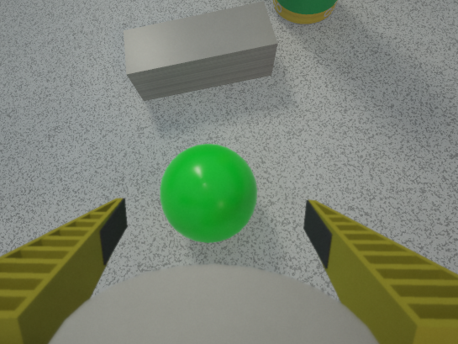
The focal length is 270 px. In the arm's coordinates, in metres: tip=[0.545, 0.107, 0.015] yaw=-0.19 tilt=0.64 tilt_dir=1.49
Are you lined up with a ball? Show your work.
Ball: pixel (208, 193)
Spot straight below the gripper: (216, 215)
Offset right in the image ≈ -0.003 m
Offset up in the image ≈ 0.011 m
Image right, in the arm's axes = (cos(yaw), sin(yaw)) = (cos(-0.19), sin(-0.19)) = (0.982, -0.189)
Image up, in the arm's axes = (-sin(yaw), cos(yaw)) = (0.189, 0.982)
Move = offset right × image right + offset up × image up = -0.003 × (0.982, -0.189) + 0.011 × (0.189, 0.982) = (-0.001, 0.011) m
New position = tip + move = (0.545, 0.107) + (-0.001, 0.011) = (0.544, 0.118) m
Distance to move = √((-0.001)² + 0.011²) = 0.011 m
Lined up (within 0.02 m)? 0.011 < 0.02, so yes
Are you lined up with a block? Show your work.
Block: pixel (200, 51)
Spot straight below the gripper: (216, 215)
Offset right in the image ≈ -0.012 m
Offset up in the image ≈ 0.112 m
Image right, in the arm's axes = (cos(yaw), sin(yaw)) = (cos(-0.19), sin(-0.19)) = (0.982, -0.189)
Image up, in the arm's axes = (-sin(yaw), cos(yaw)) = (0.189, 0.982)
Move = offset right × image right + offset up × image up = -0.012 × (0.982, -0.189) + 0.112 × (0.189, 0.982) = (0.009, 0.112) m
New position = tip + move = (0.545, 0.107) + (0.009, 0.112) = (0.554, 0.219) m
Distance to move = √(0.009² + 0.112²) = 0.112 m
Lined up (within 0.02 m)? 0.112 ≥ 0.02, so no
